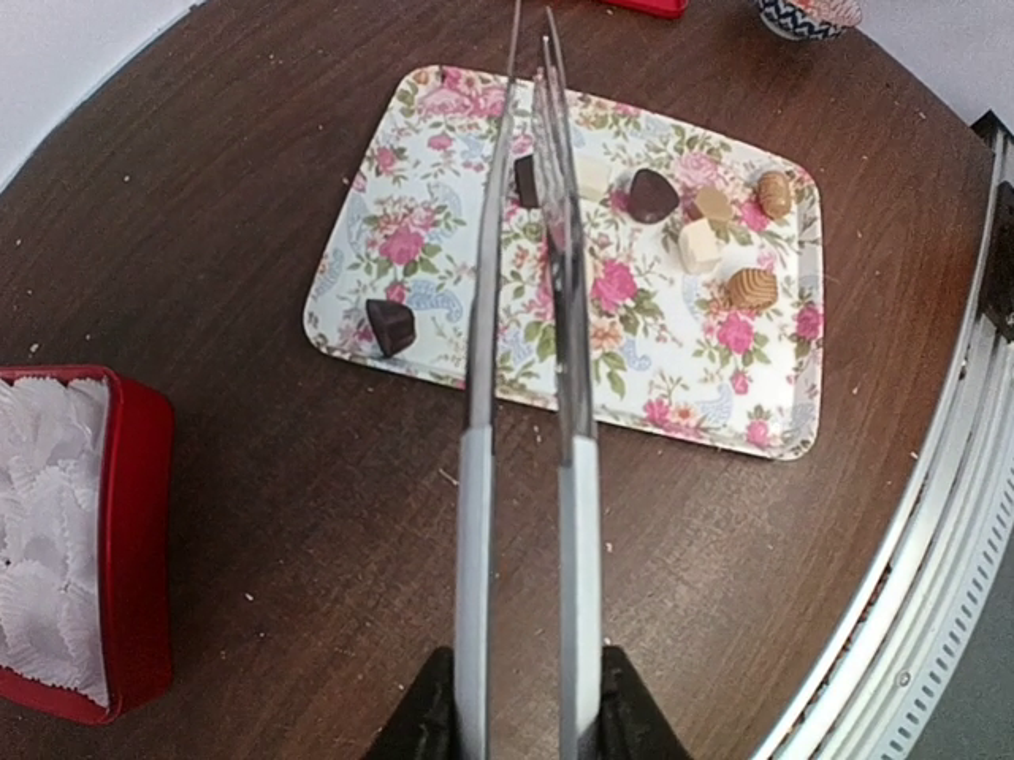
**Question:** For the tray at x=699, y=371, the stationary target, which direction must the red box at x=138, y=426 be moved horizontally in the image?
**Answer:** right

**Question:** Estimate the width of the chocolate at x=392, y=320: is it below 0.9 centimetres? Return a boolean.
**Answer:** false

**Question:** Looking at the picture, would you say the tray at x=699, y=371 is left or right of the chocolate at x=392, y=320?
**Answer:** right

